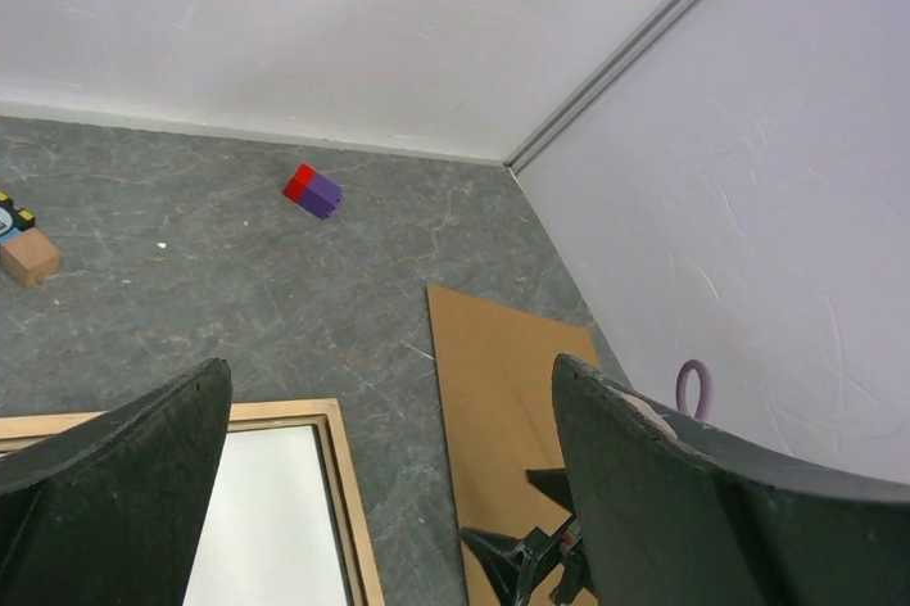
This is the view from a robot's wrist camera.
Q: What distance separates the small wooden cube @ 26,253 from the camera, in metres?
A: 0.435 metres.
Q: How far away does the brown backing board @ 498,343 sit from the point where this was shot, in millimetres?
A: Roughly 730 millimetres.
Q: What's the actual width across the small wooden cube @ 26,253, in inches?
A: About 1.6 inches, judging by the image.
